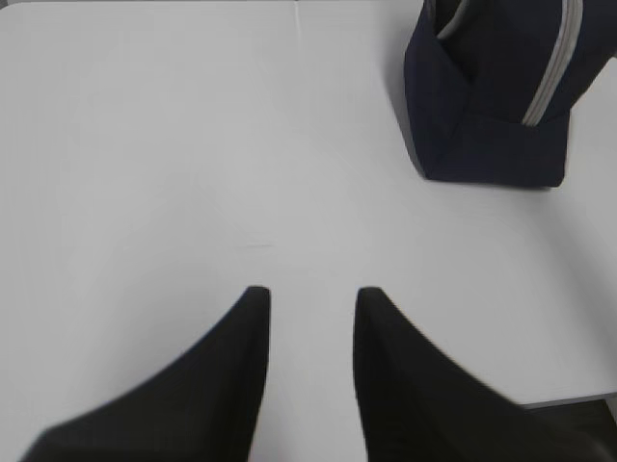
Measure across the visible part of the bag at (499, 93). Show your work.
True span ≈ 18.4 cm
Edges: (406, 93), (583, 93)
Span in pixels = 583 − 406 = 177 px
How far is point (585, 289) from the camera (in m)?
0.41
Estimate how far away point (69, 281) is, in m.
0.41
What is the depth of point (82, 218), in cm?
44.5
